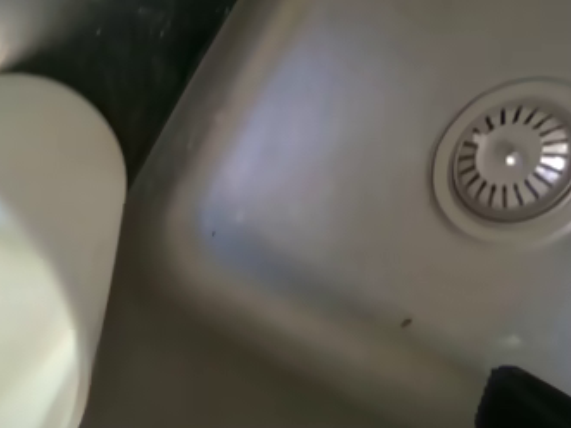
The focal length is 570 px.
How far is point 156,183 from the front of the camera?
0.561 ft

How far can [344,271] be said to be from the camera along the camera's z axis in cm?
18.8

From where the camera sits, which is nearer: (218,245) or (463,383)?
(218,245)

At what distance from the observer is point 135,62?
0.157 m

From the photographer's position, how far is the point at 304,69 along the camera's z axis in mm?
161

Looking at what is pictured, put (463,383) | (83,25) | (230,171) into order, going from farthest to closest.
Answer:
(463,383)
(230,171)
(83,25)

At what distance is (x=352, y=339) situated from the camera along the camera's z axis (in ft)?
0.653

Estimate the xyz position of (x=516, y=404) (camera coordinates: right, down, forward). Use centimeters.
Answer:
(3.6, 3.0, 9.6)

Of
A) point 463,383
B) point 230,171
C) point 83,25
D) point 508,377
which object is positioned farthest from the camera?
point 463,383

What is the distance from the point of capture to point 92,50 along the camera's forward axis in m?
0.154

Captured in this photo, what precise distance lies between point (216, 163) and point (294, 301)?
0.054 meters

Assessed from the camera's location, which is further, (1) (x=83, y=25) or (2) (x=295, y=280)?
(2) (x=295, y=280)

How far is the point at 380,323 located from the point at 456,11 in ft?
0.331

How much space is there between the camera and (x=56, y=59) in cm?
15.4

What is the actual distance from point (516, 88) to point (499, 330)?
8.2cm

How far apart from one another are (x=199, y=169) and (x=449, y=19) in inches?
3.22

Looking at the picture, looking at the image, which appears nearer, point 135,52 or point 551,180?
point 135,52

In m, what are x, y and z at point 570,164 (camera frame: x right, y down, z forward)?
(0.084, -0.015, 0.180)

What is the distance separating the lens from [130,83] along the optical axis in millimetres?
159

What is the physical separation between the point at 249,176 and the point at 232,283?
0.037 meters

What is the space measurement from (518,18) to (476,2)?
0.012 m

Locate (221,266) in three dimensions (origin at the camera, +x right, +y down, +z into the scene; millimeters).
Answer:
(-21, 17, 183)

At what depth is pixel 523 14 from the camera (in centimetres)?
16.1
